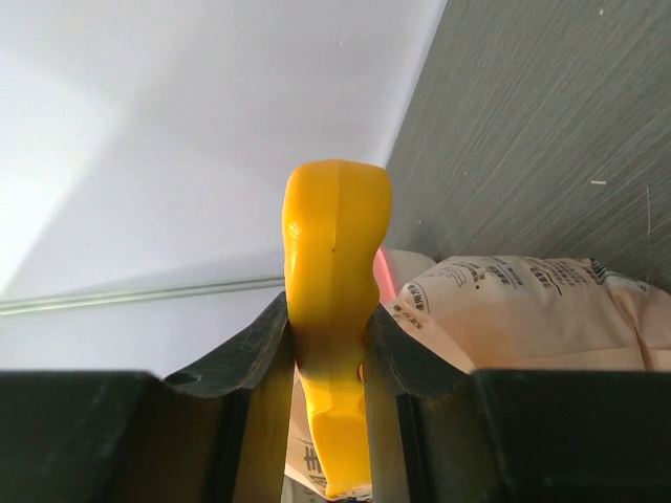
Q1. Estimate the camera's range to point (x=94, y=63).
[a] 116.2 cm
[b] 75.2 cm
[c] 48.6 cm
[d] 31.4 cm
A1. c

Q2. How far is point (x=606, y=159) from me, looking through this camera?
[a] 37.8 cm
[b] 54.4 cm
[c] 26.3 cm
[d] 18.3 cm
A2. c

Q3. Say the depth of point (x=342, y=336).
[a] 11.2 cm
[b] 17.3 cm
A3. a

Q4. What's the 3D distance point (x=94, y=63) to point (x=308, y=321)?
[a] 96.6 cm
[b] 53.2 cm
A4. b

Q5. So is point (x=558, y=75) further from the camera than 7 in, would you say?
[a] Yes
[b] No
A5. a

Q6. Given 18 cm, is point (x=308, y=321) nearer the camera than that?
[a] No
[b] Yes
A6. b

